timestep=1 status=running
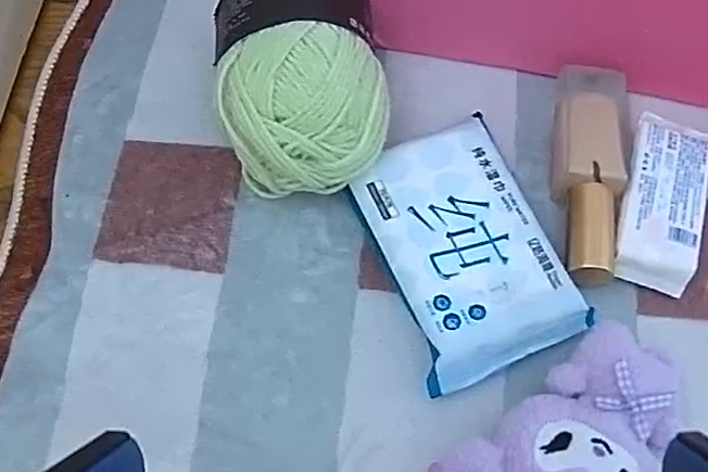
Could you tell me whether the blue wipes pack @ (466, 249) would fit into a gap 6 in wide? Yes
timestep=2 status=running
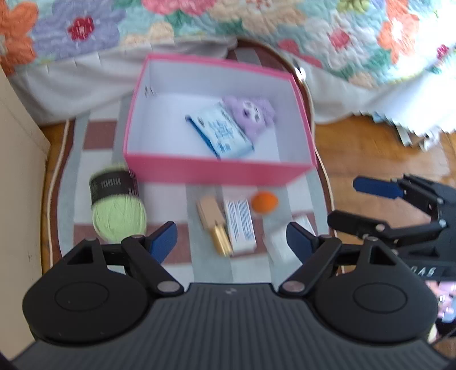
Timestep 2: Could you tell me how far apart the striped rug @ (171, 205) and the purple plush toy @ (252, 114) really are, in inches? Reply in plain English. Measured point to point, the striped rug @ (171, 205) and the purple plush toy @ (252, 114) are 9.0 in apart.
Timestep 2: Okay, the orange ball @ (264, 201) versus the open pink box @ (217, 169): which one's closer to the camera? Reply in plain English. Between the orange ball @ (264, 201) and the open pink box @ (217, 169), the one that comes first in depth is the open pink box.
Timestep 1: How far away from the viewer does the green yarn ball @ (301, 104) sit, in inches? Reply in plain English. The camera depth at the green yarn ball @ (301, 104) is 13.2 in.
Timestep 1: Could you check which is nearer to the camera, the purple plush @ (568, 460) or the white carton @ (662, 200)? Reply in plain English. Of the purple plush @ (568, 460) and the white carton @ (662, 200), nearest the camera position is the purple plush.
